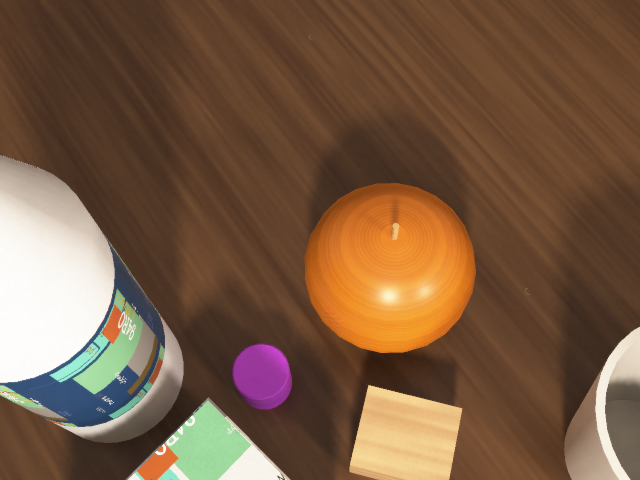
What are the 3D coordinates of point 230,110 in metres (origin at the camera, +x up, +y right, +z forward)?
(0.065, -0.045, 0.396)

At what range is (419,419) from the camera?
309 mm

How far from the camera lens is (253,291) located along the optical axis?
358 millimetres

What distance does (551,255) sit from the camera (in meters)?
0.361

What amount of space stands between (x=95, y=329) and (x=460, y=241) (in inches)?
5.68

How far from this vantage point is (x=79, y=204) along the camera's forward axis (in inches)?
8.70

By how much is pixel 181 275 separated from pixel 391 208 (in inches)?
4.43

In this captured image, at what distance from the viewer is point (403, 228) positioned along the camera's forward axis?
29.7 centimetres

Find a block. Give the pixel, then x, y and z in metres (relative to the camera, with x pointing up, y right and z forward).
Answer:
[404,437], at (-0.077, 0.033, 0.306)

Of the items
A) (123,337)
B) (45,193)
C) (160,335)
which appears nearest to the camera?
(45,193)

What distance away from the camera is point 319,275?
307mm

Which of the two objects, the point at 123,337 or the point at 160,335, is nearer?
the point at 123,337

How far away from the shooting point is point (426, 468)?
0.301m

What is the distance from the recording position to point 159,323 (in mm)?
303

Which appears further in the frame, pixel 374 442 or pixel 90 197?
pixel 90 197

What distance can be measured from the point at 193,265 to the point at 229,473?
0.407 feet

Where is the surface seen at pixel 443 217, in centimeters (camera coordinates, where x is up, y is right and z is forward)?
(0.9, 4.8, 30.6)

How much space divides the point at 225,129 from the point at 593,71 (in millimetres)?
189
